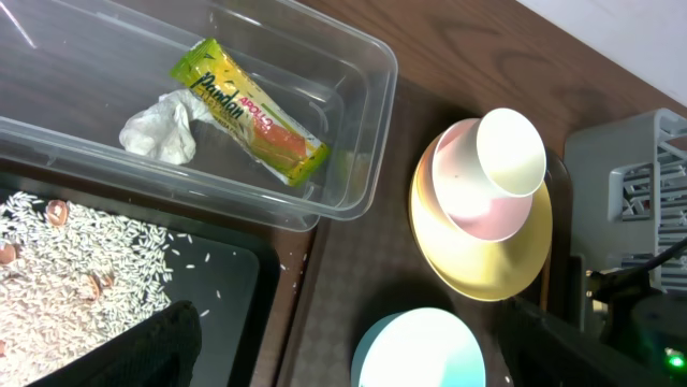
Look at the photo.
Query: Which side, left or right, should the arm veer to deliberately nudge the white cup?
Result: right
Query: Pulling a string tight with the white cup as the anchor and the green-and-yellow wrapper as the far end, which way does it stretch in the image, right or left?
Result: left
